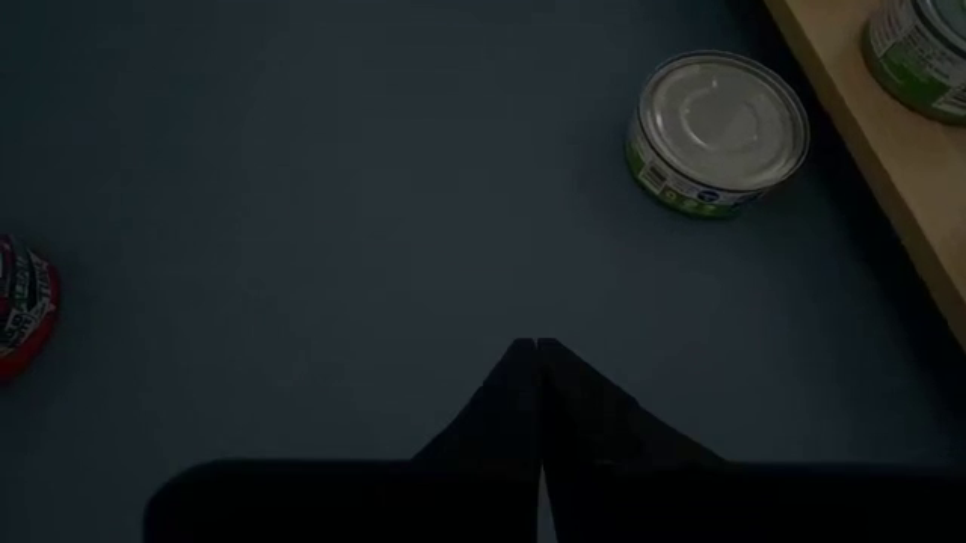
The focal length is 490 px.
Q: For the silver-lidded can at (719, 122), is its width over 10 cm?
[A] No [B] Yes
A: [A]
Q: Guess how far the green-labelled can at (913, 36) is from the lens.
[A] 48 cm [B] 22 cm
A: [B]
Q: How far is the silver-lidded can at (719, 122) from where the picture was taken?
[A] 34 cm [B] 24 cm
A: [B]
